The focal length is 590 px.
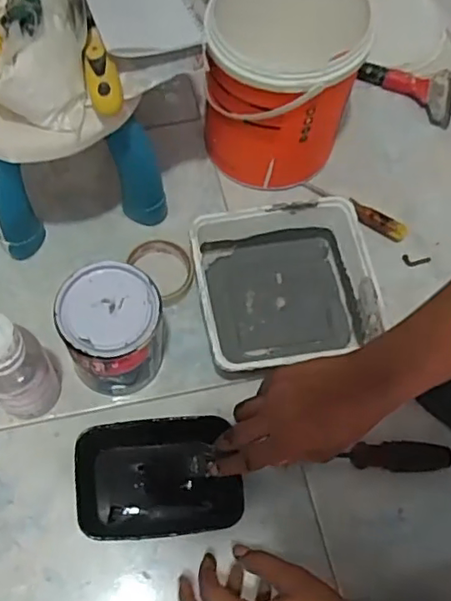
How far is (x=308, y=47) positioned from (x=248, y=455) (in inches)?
20.32

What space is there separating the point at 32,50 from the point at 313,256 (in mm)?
417

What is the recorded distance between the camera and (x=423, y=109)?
0.884 m

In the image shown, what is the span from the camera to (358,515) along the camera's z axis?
64.4 centimetres

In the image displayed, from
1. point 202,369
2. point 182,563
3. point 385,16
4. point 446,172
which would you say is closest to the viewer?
point 182,563

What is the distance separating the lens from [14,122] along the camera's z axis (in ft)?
1.888

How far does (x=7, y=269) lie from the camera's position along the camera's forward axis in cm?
74.2

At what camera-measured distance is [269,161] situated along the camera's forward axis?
0.772 m

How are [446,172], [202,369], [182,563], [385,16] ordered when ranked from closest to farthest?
[182,563]
[202,369]
[446,172]
[385,16]

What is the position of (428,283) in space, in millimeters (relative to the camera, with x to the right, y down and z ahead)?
(246, -17, 770)

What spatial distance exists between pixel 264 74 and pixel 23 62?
0.256m

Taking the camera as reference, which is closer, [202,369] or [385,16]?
[202,369]

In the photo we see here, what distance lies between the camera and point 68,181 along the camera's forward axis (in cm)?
81.9

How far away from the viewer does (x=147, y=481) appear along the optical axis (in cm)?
63.6

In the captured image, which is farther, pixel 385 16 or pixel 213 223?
pixel 385 16

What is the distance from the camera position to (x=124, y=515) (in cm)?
61.5

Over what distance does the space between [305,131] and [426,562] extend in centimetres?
50.0

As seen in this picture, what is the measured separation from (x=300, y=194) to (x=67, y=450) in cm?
44.7

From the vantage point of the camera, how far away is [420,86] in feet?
2.939

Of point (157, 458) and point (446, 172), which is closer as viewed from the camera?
point (157, 458)

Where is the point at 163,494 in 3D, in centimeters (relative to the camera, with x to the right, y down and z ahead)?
(-6.9, 21.8, 63.5)

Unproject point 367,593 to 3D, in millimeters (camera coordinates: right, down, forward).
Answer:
(149, 310, 614)

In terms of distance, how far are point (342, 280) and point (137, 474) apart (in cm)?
34.5
